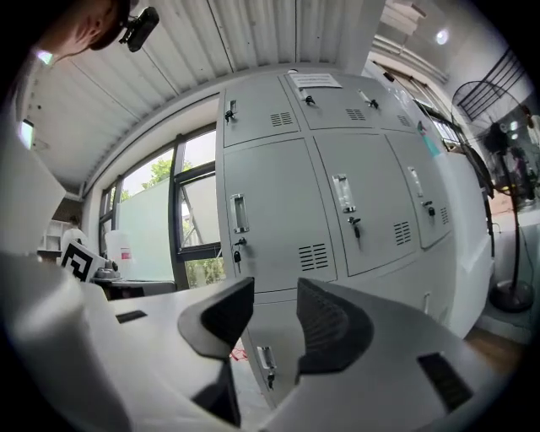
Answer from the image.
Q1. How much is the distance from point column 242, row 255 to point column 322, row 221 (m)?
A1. 0.220 m

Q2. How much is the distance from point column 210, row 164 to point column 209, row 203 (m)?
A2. 0.410 m

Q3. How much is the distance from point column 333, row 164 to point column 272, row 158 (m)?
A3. 0.175 m

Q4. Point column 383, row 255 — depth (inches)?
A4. 10.8 in

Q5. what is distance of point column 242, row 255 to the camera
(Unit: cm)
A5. 31.5 cm

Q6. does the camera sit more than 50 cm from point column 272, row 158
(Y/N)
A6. N

